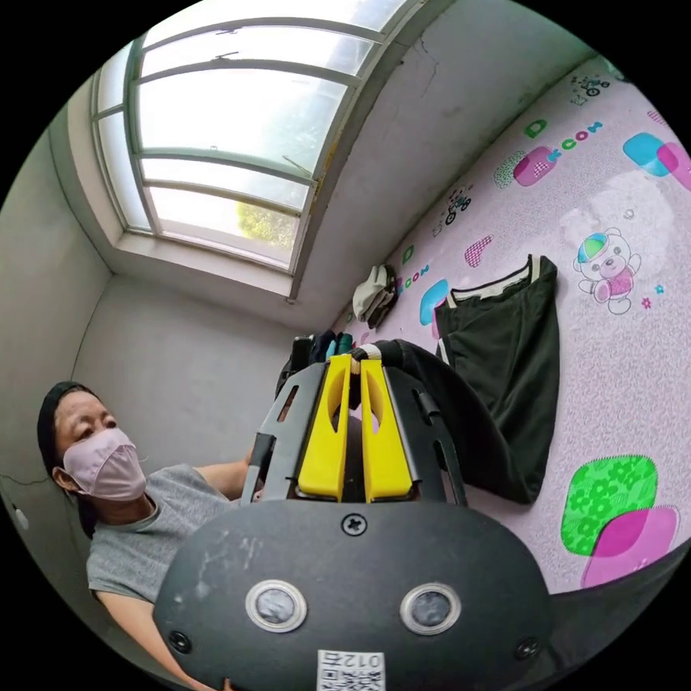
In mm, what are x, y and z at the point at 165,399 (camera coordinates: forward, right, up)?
(1716, -1812, -510)

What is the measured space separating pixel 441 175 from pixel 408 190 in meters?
0.17

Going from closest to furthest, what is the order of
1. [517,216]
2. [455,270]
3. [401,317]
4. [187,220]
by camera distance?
[517,216] < [455,270] < [401,317] < [187,220]

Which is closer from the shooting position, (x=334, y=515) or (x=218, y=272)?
(x=334, y=515)

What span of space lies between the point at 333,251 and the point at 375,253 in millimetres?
260

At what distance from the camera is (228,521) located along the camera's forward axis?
40 millimetres

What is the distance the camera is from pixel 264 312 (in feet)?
7.31

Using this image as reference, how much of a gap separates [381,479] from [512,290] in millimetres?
473

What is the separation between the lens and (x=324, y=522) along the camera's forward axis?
0.138 ft

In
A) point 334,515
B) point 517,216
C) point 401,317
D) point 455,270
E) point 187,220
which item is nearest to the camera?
point 334,515

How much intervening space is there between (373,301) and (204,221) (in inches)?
67.79

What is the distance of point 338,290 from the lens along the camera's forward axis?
1634mm

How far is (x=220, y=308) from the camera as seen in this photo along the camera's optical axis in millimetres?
2169

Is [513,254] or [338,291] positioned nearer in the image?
[513,254]

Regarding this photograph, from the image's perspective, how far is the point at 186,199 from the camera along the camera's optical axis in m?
1.26

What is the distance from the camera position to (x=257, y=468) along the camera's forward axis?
0.06 m

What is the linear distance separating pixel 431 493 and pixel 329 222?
1.24 meters

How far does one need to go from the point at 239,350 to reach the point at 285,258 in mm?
1056

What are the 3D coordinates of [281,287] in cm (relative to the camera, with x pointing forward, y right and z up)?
(186.5, -56.8, 51.2)

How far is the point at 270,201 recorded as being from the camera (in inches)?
48.33

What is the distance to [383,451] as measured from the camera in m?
0.07

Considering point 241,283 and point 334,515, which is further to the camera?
point 241,283

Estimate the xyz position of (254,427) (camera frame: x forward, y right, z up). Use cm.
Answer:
(199.2, -92.1, -81.3)
